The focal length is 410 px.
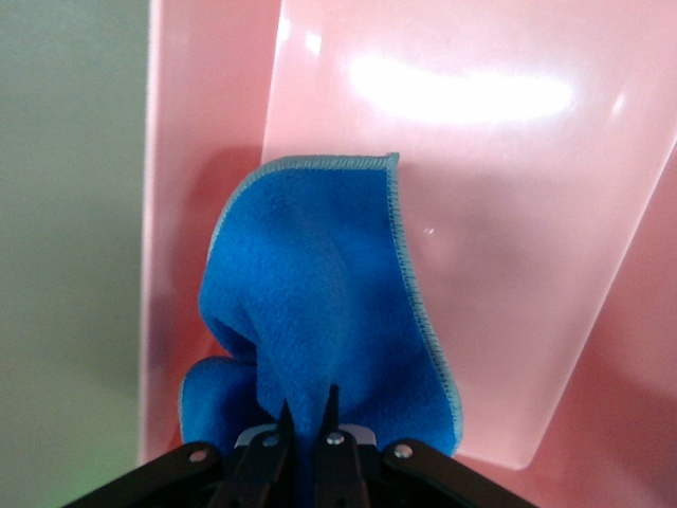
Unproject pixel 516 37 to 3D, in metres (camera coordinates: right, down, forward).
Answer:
(0.091, -0.113, 0.211)

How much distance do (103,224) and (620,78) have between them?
335 mm

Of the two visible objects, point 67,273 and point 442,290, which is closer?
point 442,290

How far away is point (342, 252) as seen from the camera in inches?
7.32

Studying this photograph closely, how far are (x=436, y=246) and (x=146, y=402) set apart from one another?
0.183m

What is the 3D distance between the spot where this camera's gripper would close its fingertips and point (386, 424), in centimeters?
3.4

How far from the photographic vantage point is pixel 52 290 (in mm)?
323

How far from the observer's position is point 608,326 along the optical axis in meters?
0.237

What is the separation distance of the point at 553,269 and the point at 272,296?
0.177 meters

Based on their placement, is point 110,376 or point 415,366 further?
point 110,376

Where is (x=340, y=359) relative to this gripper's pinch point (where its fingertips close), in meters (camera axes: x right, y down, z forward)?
(0.010, -0.018, 0.001)

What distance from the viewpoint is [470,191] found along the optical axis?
23.9 centimetres

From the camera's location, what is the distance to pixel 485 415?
281 millimetres

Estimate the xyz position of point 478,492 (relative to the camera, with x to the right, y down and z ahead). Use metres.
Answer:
(0.031, 0.054, 0.092)

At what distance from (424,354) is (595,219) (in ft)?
0.432

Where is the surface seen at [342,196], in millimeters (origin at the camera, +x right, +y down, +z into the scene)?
(0, -27, 188)

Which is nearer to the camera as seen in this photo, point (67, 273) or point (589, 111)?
point (589, 111)

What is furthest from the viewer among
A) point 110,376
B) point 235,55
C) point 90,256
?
point 110,376

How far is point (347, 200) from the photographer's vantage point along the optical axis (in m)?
0.189

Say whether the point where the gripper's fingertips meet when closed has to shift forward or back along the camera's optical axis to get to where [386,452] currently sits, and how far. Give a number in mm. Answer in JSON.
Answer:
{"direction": "back", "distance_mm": 54}

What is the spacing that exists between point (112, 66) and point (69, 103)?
0.141 ft

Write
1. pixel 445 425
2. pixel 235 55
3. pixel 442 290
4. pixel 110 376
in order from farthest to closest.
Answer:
pixel 110 376 → pixel 442 290 → pixel 235 55 → pixel 445 425

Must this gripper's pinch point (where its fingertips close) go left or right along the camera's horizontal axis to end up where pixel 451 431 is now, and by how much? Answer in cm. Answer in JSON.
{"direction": "right", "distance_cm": 5.6}

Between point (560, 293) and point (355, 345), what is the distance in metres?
0.145

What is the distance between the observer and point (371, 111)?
0.235 m

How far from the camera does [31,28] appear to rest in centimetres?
26.0

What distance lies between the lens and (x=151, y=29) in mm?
148
